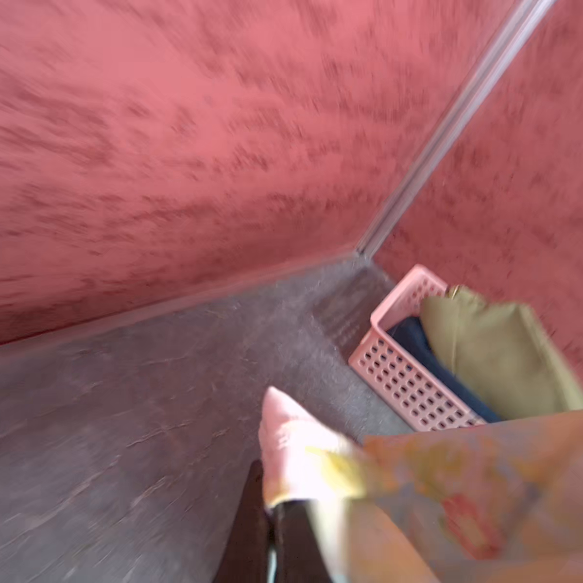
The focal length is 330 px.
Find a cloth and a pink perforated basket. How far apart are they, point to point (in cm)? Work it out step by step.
Cloth: at (489, 341), depth ≈ 42.5 cm
Pink perforated basket: at (415, 393), depth ≈ 42.6 cm
Offset across the image ≈ 11.6 cm
Depth offset = 42.6 - 42.5 = 0.1 cm
Total distance = sqrt(offset across the image^2 + depth offset^2) = sqrt(11.6^2 + 0.1^2) = 11.6 cm
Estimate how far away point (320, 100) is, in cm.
37.2
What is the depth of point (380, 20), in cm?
35.0
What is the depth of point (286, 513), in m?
0.07
